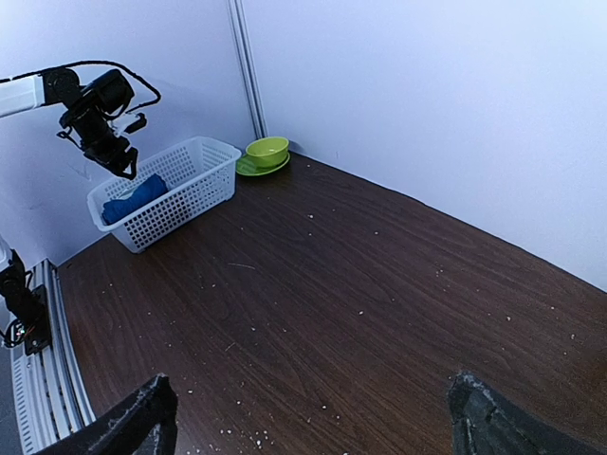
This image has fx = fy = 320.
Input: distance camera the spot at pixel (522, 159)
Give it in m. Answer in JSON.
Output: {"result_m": 0.427}
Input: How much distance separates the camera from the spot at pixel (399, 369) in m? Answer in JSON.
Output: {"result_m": 0.374}
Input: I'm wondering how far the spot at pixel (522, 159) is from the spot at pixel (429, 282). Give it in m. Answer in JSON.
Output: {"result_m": 0.250}
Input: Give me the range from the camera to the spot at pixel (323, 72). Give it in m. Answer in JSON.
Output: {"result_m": 0.658}
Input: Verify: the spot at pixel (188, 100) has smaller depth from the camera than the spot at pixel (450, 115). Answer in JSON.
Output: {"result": false}
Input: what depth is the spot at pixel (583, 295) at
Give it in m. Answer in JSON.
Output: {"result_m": 0.391}
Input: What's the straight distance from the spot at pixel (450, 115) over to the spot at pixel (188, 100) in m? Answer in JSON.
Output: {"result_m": 0.656}
